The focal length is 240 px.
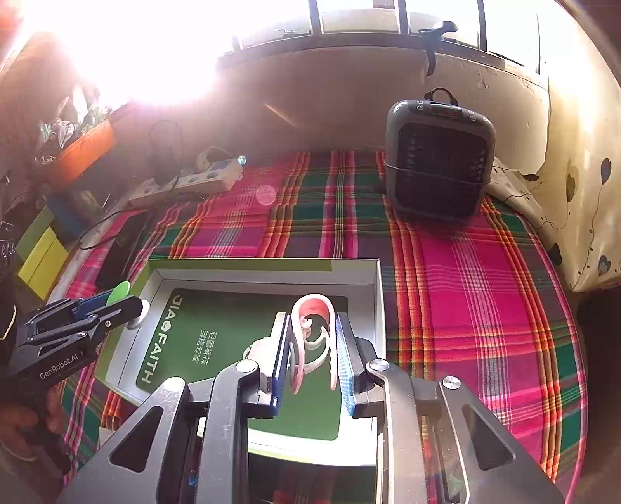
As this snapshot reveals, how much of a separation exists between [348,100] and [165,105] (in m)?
0.37

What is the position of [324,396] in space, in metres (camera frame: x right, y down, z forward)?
(0.011, 0.098, 0.151)

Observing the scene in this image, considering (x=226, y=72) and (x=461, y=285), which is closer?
(x=461, y=285)

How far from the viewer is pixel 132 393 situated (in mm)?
154

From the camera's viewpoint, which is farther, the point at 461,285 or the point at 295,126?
the point at 295,126

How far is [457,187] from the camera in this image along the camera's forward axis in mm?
202

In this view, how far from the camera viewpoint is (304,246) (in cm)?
25.3

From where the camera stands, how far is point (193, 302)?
0.22 metres

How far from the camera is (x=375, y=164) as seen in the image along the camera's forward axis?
13.92 inches

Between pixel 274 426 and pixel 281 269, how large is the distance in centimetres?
12.7

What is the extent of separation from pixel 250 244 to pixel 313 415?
0.627 ft

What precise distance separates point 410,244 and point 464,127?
0.13 m

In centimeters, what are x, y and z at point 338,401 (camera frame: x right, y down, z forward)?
(2.1, 10.0, 14.7)

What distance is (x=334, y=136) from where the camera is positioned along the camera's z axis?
379 millimetres

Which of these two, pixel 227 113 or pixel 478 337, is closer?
pixel 478 337

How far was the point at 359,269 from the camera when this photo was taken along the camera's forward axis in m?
0.19

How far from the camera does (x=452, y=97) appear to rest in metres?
0.18

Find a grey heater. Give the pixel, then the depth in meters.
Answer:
[439, 163], 0.196 meters
